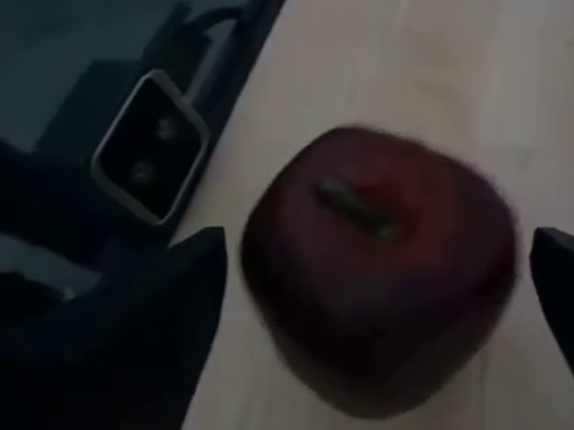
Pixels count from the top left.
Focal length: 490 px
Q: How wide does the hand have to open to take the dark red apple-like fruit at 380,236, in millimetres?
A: My estimate is 57 millimeters.
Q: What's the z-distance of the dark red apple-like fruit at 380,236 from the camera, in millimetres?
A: It's about 99 millimeters away.
